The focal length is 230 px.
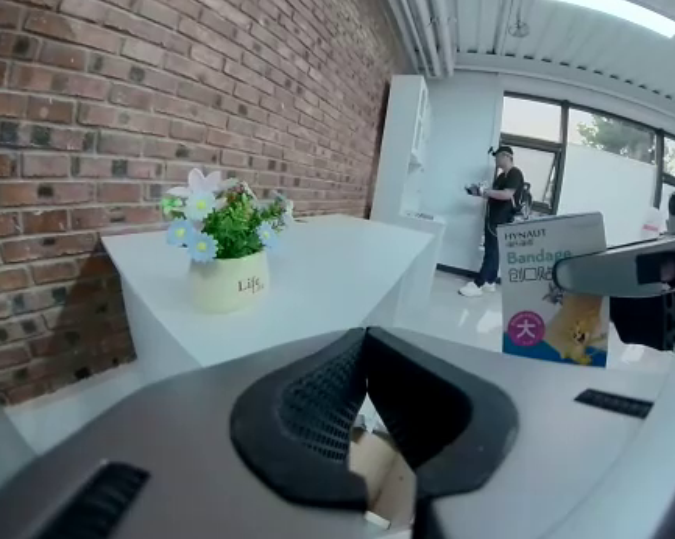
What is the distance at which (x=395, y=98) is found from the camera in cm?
150.7

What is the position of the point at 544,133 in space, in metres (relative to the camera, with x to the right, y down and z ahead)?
(2.749, -1.678, 2.074)

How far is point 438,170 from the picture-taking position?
101.08 inches

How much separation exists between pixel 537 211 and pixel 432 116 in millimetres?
1918

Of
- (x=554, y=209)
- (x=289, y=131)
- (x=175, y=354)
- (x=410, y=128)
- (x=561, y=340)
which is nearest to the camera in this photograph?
(x=561, y=340)

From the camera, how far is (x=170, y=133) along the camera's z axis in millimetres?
504

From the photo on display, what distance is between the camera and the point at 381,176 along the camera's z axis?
1.76m

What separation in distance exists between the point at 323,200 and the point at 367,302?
1.00 metres

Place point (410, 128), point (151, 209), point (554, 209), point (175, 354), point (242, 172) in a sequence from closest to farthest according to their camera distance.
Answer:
1. point (175, 354)
2. point (151, 209)
3. point (242, 172)
4. point (410, 128)
5. point (554, 209)

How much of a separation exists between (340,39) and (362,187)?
3.404 ft

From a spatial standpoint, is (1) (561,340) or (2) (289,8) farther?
(2) (289,8)

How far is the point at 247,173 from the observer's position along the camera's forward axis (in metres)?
0.79

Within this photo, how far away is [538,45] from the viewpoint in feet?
4.27

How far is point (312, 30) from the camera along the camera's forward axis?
0.72 metres

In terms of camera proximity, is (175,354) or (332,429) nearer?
(332,429)

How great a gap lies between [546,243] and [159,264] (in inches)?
23.07

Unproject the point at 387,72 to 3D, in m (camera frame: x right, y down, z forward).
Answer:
(0.394, -1.616, 1.483)

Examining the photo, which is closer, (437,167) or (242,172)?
(242,172)

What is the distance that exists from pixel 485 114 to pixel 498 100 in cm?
26.7

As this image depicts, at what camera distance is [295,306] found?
0.38 meters

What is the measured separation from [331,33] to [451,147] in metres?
2.20

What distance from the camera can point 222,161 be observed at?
2.239 ft

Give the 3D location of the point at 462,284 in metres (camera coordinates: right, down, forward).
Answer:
(1.408, 0.210, 2.502)
